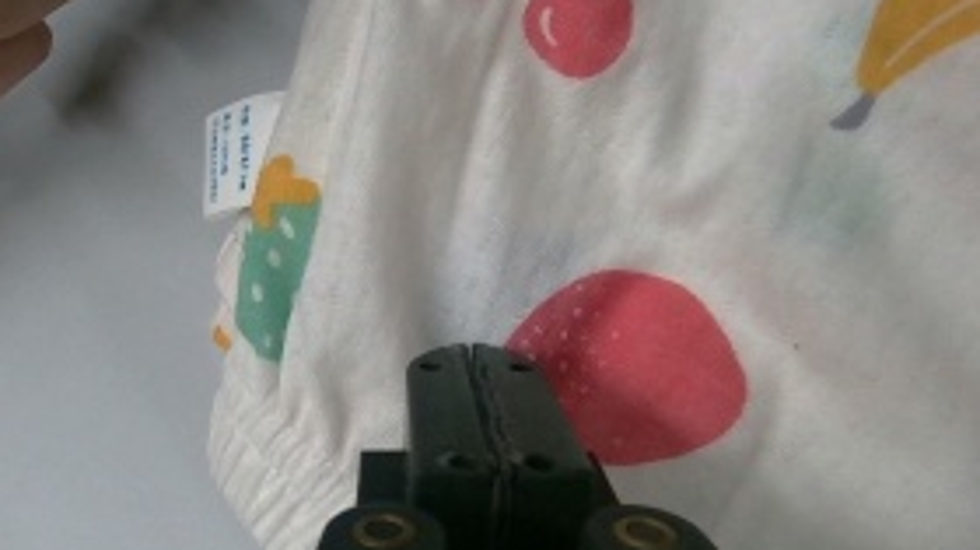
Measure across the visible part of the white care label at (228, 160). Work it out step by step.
True size ≈ 2.9 cm
Opposite edges: (213, 214), (248, 97)
Size in pixels = √((248 − 213)² + (214 − 97)²) = 122 px
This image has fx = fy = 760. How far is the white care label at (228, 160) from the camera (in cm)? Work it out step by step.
Depth = focal length × true size / size in pixels = 760 × 2.9 / 122 = 18.1 cm
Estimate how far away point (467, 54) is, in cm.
11.0
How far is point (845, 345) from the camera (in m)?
0.092
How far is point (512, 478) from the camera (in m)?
0.072
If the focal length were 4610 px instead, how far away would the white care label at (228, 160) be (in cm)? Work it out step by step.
Depth = focal length × true size / size in pixels = 4610 × 2.9 / 122 = 109.6 cm
